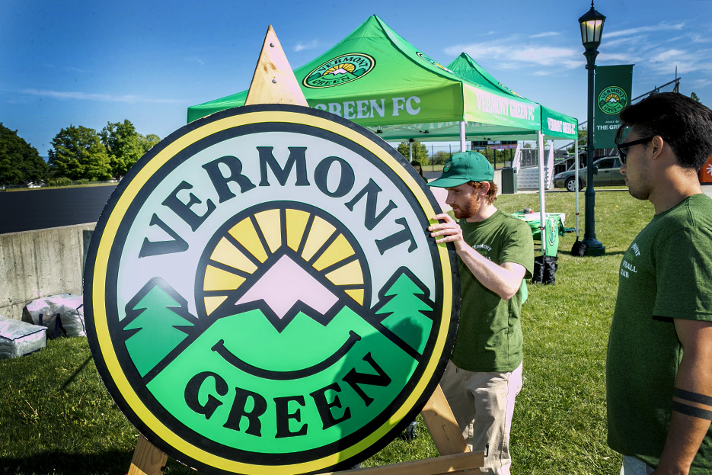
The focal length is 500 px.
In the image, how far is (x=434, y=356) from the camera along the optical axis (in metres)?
1.60

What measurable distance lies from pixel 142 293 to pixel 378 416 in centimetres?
80

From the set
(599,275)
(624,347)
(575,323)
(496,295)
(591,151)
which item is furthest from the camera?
(591,151)

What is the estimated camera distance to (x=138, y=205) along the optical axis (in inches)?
56.8

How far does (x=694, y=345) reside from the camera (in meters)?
1.22

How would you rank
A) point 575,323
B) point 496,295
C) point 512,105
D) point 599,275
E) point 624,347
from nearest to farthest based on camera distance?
point 624,347 < point 496,295 < point 575,323 < point 512,105 < point 599,275

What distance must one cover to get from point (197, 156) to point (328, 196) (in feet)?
1.35

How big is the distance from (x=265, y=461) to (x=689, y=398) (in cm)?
115

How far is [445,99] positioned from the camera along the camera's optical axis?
5.11 metres

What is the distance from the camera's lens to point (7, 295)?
5414mm

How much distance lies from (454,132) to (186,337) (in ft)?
28.2

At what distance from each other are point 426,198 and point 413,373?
566 mm

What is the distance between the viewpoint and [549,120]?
8031 millimetres

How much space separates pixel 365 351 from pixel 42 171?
9095cm

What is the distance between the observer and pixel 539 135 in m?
8.15

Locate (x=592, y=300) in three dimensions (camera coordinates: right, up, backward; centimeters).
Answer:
(305, -80, -639)

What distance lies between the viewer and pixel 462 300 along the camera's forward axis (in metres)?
2.21

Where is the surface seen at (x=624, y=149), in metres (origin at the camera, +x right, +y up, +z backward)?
(0.83, 0.27, -1.52)

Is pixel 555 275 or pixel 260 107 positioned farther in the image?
pixel 555 275

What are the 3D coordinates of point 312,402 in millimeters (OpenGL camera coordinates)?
(-132, -503, -1510)

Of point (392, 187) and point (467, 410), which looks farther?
point (467, 410)

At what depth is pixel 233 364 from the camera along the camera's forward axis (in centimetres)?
148

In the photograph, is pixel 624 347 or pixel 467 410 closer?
pixel 624 347
